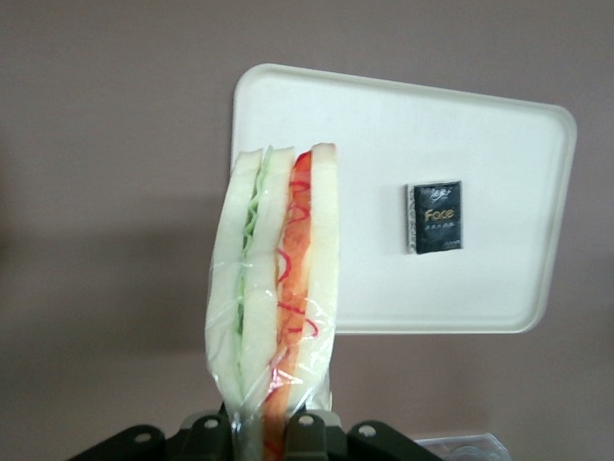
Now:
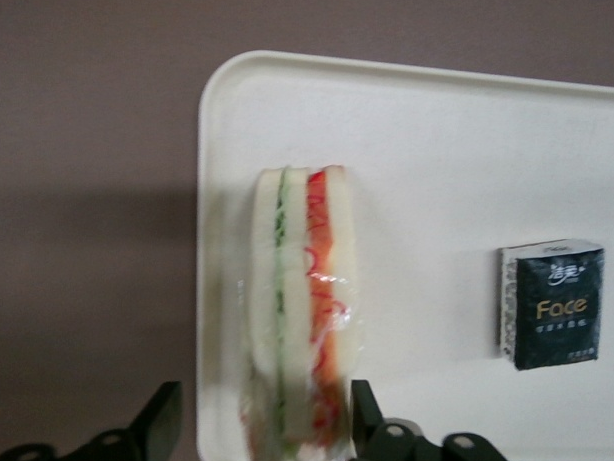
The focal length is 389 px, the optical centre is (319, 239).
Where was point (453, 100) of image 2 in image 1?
[377, 96]
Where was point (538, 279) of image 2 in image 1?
[425, 197]
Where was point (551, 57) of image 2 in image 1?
[430, 74]
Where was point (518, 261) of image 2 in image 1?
[414, 187]
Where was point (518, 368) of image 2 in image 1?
[417, 251]
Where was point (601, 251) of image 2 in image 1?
[460, 182]
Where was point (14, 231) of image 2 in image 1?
[112, 168]
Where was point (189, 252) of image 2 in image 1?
[221, 183]
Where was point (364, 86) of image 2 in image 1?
[326, 86]
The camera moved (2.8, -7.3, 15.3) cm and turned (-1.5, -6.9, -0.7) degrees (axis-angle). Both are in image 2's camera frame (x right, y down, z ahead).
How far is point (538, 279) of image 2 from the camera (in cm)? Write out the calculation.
In image 1: (425, 197)
Lens distortion: small
Without the rotation = (425, 197) rotated by (1.5, 6.9, 0.7) degrees = (478, 186)
Disparity in y = 186 - 279 = -93 px
Pixels from centre = 186 - 239 = -53 px
Depth = (focal length * move down - pixels from centre * move ahead) / disparity = (389 * (-7.3) - (-53) * 15.3) / (-93) = (-2839.7 - (-810.9)) / (-93) = -2028.8 / (-93) = 21.8 cm
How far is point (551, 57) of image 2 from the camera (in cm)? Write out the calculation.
In image 1: (430, 74)
Lens distortion: small
Without the rotation = (430, 74) rotated by (1.5, 6.9, 0.7) degrees = (487, 56)
Disparity in x = 487 - 551 = -64 px
Pixels from centre = 487 - 319 = 168 px
Depth = (focal length * move right - pixels from centre * move ahead) / disparity = (389 * 2.8 - 168 * 15.3) / (-64) = (1089.2 - 2570.4) / (-64) = -1481.2 / (-64) = 23.1 cm
